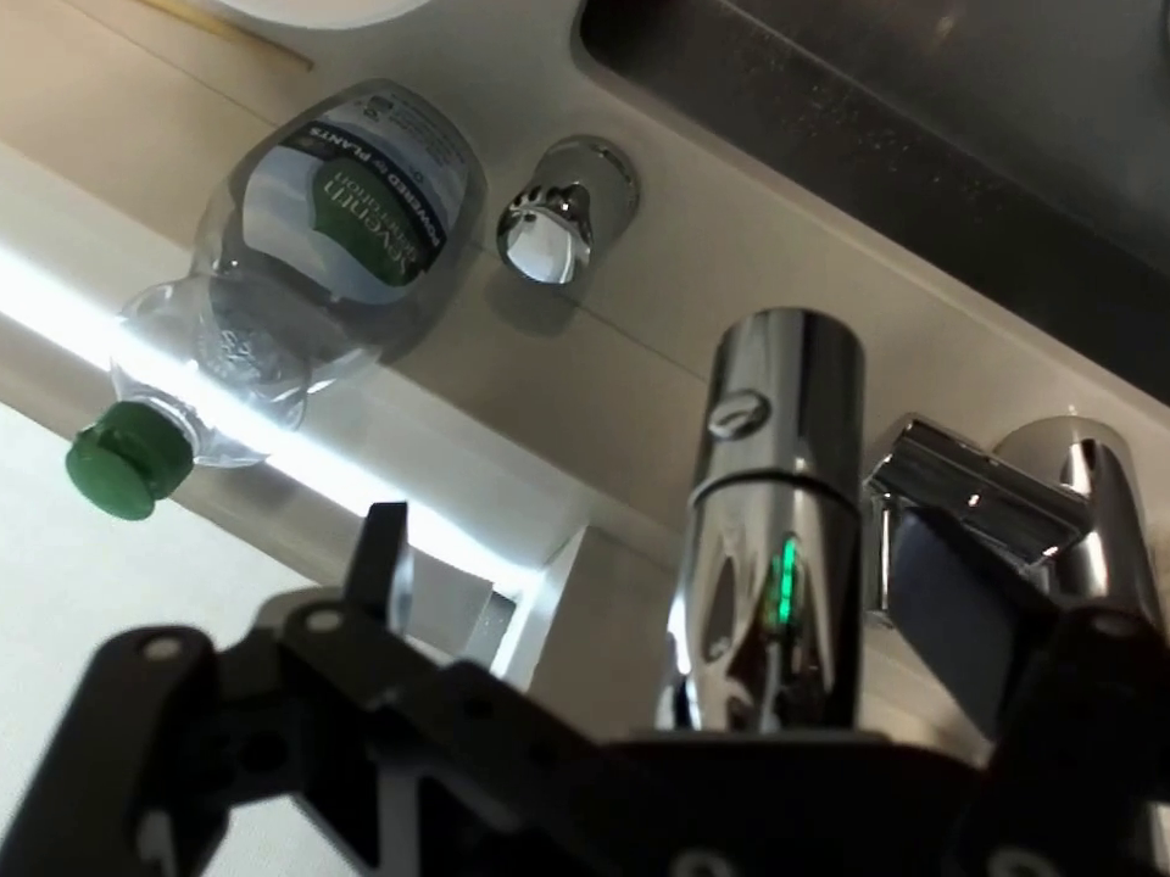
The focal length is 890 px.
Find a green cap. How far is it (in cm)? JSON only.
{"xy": [128, 458], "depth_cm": 24.9}
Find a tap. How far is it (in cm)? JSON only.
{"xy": [800, 467], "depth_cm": 15.3}
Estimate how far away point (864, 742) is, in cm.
9.6
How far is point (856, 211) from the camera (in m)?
0.473
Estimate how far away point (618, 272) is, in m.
0.414
